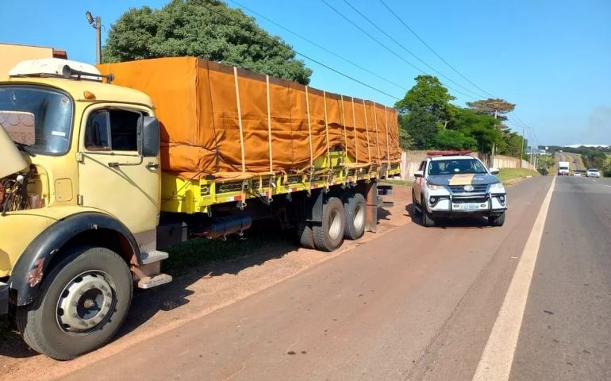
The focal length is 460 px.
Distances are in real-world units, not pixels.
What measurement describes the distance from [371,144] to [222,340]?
22.7ft

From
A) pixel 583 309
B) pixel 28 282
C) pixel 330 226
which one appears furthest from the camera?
pixel 330 226

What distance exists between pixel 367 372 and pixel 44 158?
330 centimetres

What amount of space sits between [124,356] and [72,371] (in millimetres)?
420

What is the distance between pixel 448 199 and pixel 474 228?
3.41ft

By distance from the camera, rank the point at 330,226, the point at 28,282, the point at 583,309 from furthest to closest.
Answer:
the point at 330,226 > the point at 583,309 > the point at 28,282

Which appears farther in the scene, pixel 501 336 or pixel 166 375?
pixel 501 336

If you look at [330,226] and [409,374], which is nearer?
[409,374]

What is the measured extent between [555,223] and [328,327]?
973 cm

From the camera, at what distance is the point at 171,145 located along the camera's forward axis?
5.32 meters

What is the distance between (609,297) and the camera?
5.66m

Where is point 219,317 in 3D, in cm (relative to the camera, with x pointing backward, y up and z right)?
(-502, -138, -94)

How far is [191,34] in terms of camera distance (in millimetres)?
20266

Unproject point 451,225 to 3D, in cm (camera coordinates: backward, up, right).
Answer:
(-1160, -89, 369)

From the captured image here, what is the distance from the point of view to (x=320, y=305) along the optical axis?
5.41m

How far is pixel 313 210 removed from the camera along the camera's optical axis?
831 cm

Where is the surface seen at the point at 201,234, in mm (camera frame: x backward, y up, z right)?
(-5891, -563, -1325)

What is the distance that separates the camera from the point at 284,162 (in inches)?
269

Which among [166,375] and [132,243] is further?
[132,243]

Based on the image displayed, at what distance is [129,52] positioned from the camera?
21141 millimetres

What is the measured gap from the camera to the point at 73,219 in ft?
13.0

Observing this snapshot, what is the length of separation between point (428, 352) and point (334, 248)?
186 inches

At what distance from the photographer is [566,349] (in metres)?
4.12
